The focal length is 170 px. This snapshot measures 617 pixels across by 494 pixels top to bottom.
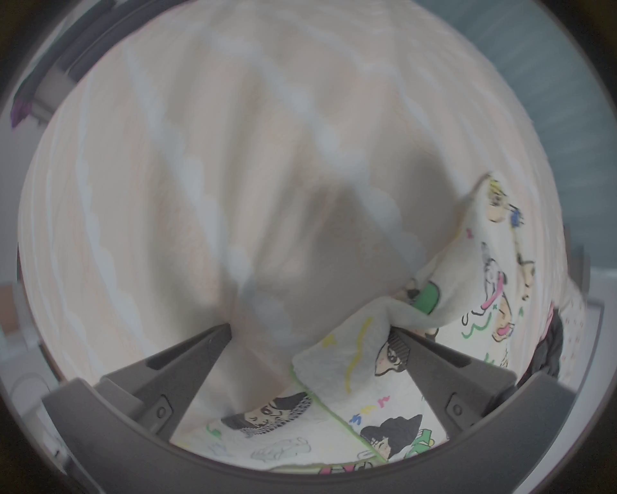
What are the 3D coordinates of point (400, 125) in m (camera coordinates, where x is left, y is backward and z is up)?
(-0.063, -0.088, 0.082)

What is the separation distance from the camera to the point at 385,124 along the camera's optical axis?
87 millimetres

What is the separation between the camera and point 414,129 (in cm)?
8.9

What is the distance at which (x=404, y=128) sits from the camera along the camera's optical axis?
0.089 metres

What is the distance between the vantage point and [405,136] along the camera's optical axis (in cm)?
9.0

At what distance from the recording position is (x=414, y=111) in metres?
0.087

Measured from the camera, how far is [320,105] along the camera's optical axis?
8.3cm

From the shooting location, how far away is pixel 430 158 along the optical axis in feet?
0.306

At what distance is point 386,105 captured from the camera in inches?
3.33

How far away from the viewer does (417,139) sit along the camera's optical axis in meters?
0.091
